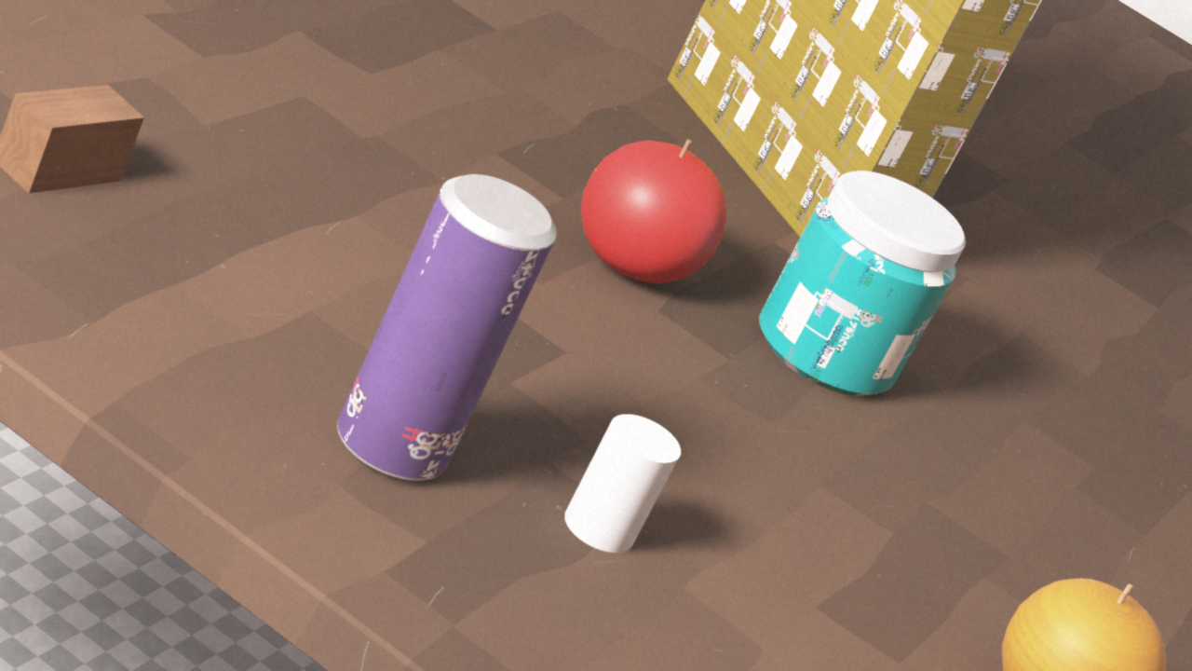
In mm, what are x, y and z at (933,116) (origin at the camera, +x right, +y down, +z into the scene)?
(192, -125, 1494)

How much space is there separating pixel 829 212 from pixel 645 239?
0.099 meters

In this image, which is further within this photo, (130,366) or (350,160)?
(350,160)

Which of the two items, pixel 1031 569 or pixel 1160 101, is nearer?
pixel 1031 569

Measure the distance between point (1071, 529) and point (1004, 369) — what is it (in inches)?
6.10

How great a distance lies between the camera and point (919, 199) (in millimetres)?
1408

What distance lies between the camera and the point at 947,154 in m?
1.519

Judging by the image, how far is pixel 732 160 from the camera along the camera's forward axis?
1.601 metres

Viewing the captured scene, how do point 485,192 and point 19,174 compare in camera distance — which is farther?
point 19,174

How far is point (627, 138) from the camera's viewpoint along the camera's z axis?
156.5 cm

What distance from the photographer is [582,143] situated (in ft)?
5.027

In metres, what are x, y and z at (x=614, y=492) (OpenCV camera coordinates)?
(0.008, 0.070, 1.167)

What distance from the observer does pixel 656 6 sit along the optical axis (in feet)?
5.779

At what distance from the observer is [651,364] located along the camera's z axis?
134.4 cm

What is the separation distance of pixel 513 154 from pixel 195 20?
192 millimetres

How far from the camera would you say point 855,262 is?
4.473 ft

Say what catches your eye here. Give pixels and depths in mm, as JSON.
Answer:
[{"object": "cylinder", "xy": [622, 483], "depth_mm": 1164}, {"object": "block", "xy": [68, 138], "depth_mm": 1229}]

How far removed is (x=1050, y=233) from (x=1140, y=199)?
0.149 meters
